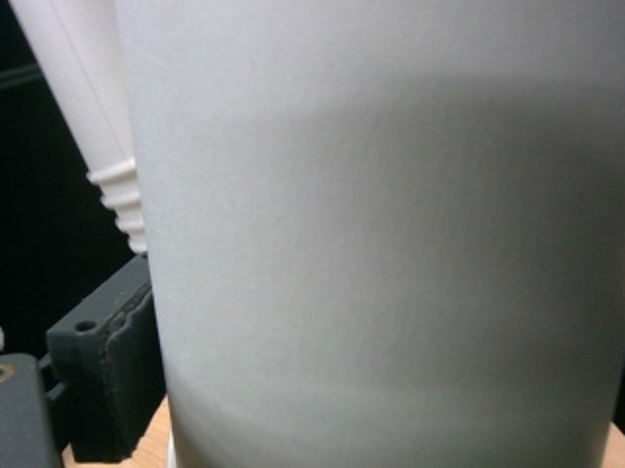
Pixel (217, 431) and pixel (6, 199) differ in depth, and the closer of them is pixel (217, 431).
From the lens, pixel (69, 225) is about 136 centimetres away.
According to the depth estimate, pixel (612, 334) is 6 centimetres from the camera.
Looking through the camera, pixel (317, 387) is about 5 centimetres away.
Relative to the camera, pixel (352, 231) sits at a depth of 5 centimetres.
